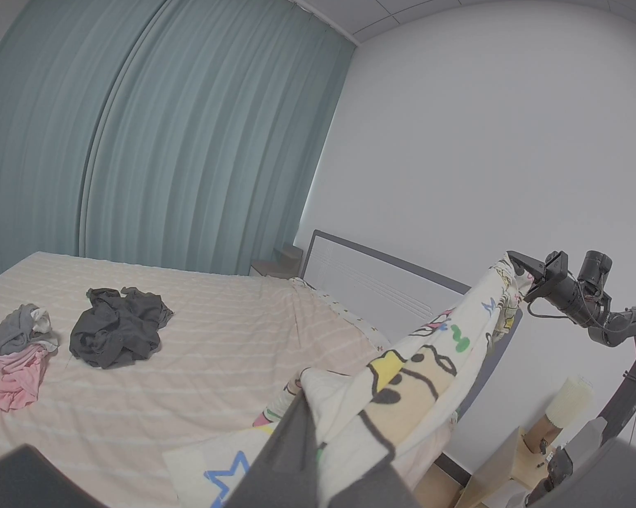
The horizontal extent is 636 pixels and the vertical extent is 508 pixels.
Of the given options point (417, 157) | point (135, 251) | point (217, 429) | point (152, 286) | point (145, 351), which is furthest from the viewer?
point (135, 251)

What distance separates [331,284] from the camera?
1.445 metres

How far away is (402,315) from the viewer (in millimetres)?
962

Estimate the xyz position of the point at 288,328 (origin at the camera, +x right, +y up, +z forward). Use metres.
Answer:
(-0.135, -0.334, 0.911)

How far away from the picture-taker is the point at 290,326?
931 mm

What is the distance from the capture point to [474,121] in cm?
82.3

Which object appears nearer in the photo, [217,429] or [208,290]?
[217,429]

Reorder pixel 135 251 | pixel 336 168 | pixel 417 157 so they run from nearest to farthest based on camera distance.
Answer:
pixel 417 157
pixel 135 251
pixel 336 168

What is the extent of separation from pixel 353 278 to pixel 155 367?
3.561 ft

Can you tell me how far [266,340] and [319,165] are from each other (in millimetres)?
1621

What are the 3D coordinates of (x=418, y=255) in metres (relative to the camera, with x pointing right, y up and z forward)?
(0.492, 0.000, 0.992)

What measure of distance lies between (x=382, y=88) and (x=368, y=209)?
1.004m

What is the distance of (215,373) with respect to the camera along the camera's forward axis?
53.9cm

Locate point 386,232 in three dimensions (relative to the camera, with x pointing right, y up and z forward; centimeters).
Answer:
(38.8, 12.7, 118.3)

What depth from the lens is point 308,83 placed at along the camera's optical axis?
1641 mm

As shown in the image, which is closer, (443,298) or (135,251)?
(443,298)

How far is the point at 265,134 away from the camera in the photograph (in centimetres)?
157.6

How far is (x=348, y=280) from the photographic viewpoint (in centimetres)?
131.9

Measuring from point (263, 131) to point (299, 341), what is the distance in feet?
5.147

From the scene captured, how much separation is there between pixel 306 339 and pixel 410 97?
1.564 meters

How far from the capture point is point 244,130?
1478 millimetres

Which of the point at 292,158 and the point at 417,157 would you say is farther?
the point at 292,158

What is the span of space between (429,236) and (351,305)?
1.947 feet
